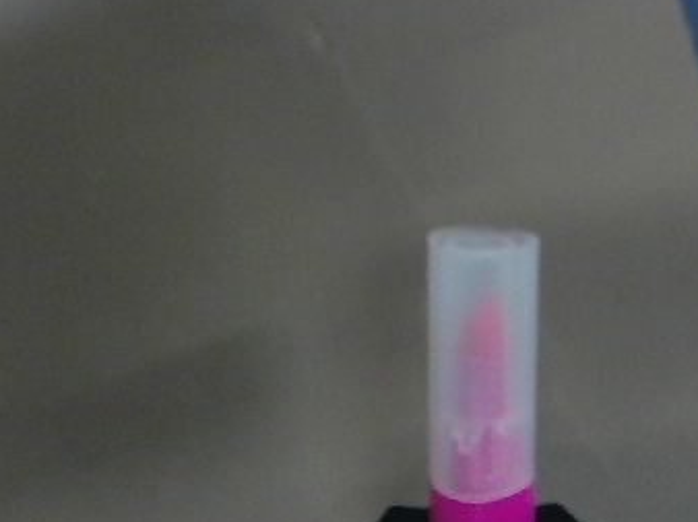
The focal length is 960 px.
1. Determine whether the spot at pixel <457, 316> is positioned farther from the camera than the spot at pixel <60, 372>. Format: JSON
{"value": false}
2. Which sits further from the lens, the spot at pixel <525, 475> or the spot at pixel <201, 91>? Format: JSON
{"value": "spot at pixel <201, 91>"}
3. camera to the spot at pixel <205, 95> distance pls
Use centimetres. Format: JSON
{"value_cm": 18.7}
